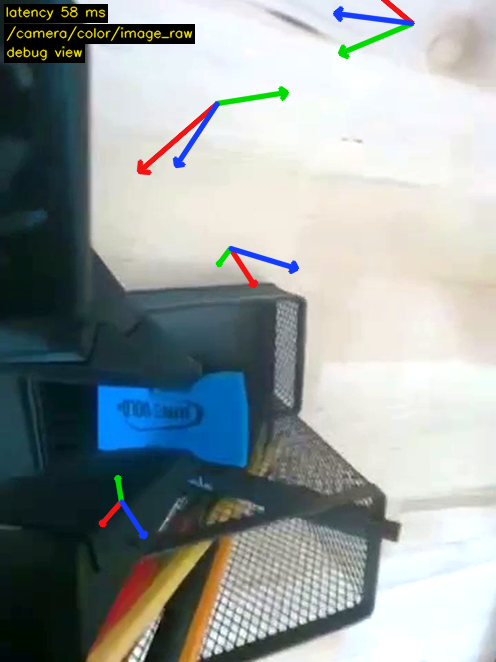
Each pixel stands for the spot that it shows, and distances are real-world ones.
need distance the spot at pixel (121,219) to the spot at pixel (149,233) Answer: 0.012 m
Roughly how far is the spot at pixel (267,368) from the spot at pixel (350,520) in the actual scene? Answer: 0.084 m
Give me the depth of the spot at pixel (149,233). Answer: 0.187 m
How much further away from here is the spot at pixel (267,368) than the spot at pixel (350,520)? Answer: 0.069 m
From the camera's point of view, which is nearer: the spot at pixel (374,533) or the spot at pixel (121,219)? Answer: the spot at pixel (374,533)
